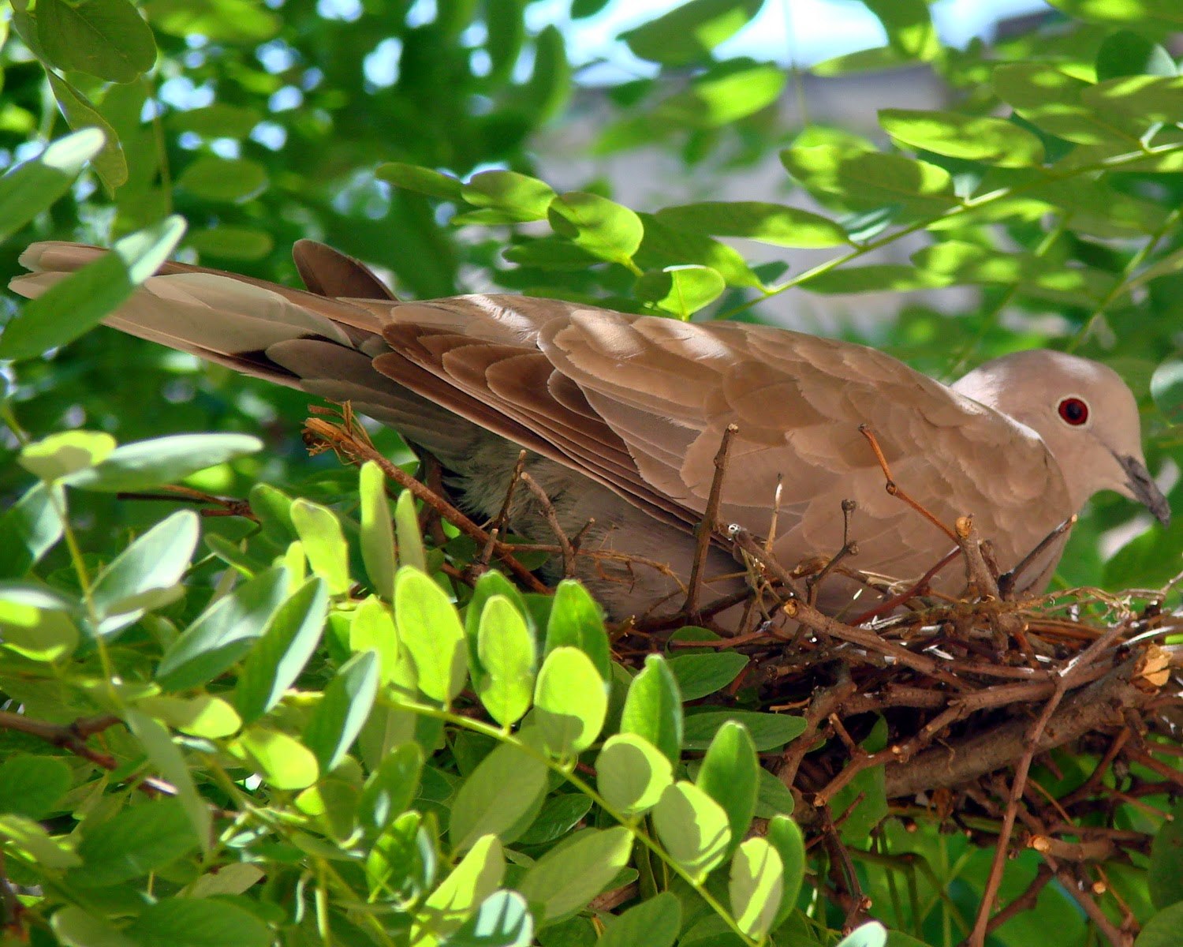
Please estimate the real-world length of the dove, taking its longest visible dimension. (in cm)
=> 31.4 centimeters.
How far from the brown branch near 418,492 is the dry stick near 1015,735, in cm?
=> 15.5 centimeters.
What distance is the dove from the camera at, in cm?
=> 47.3 centimeters.
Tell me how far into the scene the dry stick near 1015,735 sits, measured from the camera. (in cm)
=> 43.5 centimeters.
